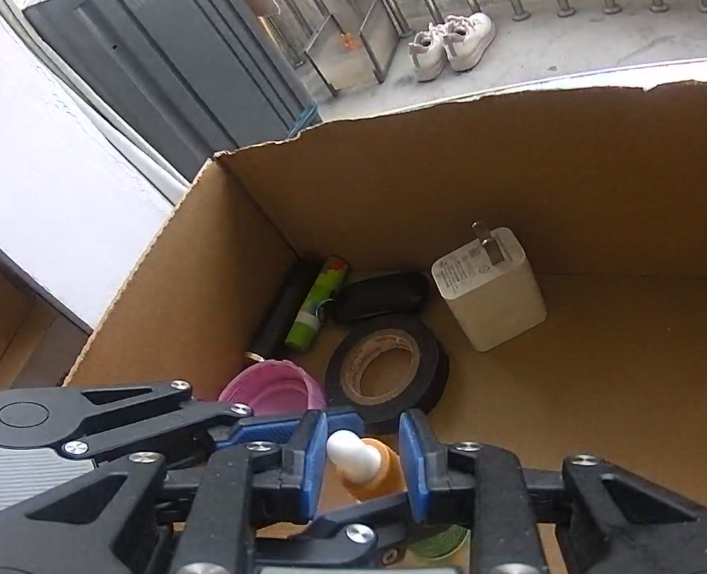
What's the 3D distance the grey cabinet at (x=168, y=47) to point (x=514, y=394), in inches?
about 42.6 inches
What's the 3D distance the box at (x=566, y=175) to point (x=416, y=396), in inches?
about 4.9 inches
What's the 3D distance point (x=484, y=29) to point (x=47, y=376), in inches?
about 57.1 inches
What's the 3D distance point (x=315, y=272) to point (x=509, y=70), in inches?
about 45.8 inches
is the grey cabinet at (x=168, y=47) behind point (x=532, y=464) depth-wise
yes
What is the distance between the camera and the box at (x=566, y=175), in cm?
about 21.8 centimetres
